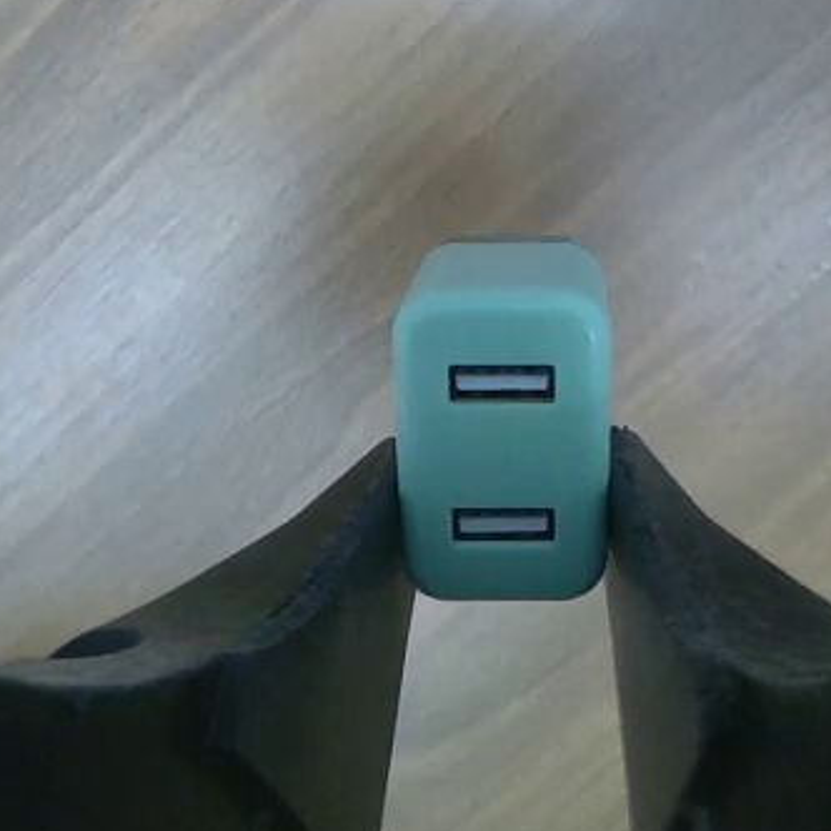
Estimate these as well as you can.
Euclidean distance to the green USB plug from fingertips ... 2.8 cm.
